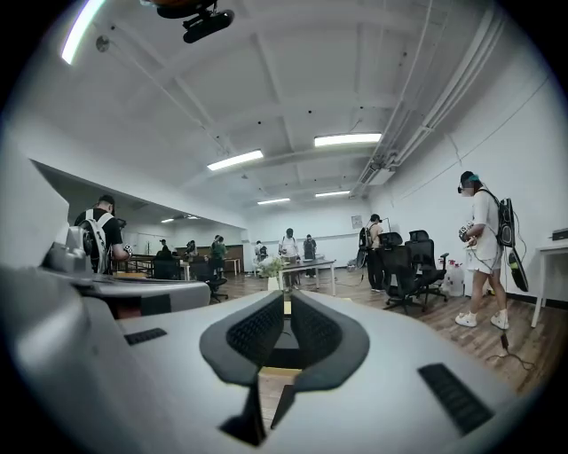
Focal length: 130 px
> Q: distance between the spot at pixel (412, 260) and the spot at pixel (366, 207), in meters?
4.575 m.
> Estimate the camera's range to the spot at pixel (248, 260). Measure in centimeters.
560.1 cm.
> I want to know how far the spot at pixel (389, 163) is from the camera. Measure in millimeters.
2542 mm.
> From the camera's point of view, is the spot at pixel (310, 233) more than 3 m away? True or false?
True.
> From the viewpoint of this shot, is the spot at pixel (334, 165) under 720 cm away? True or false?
True.
